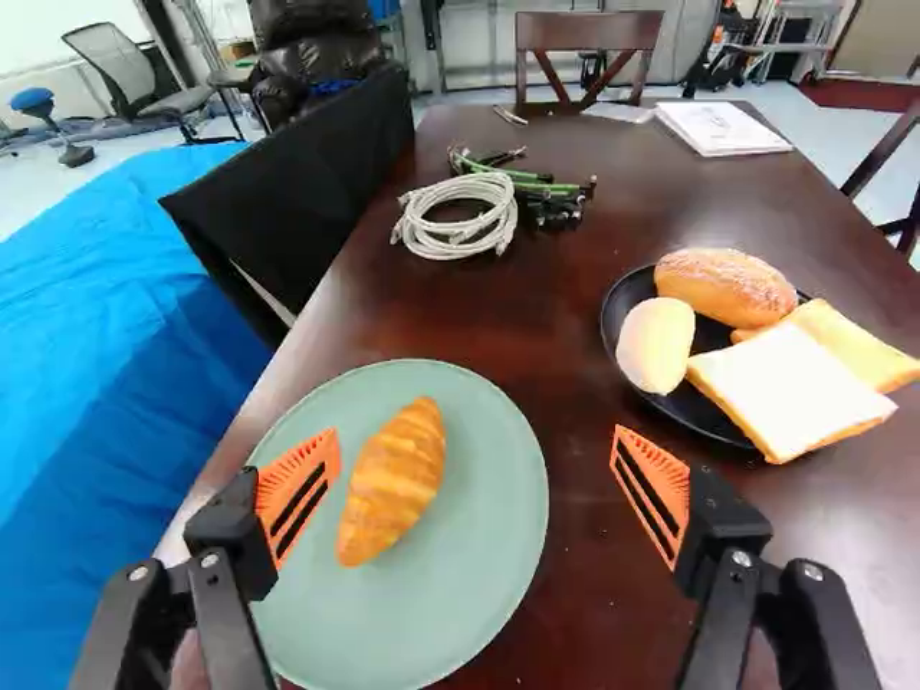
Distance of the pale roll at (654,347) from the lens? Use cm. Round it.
31 cm
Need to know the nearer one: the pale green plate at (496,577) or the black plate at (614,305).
the pale green plate
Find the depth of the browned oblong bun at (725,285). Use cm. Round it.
34 cm
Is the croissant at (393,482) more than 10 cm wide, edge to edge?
no
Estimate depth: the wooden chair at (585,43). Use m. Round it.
0.92 m
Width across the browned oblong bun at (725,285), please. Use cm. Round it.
7 cm
